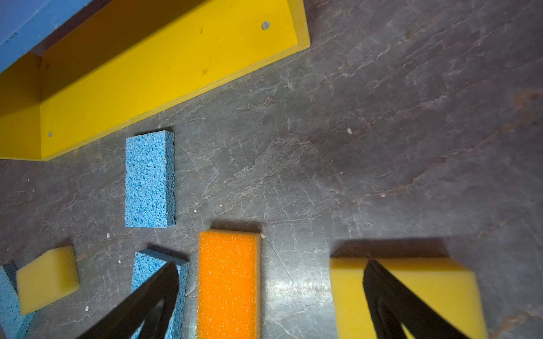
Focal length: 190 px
As seen in the picture, which way should the gripper move horizontally to close the gap between itself and the orange sponge located at (229, 253)? Left.
If the thick yellow sponge located at (48, 279) stays put, which way does the orange sponge located at (229, 253) go to reach it, right or left? Left.
Using the orange sponge located at (229, 253) as the baseline, is the thick yellow sponge located at (48, 279) farther from the camera or closer to it? Farther.
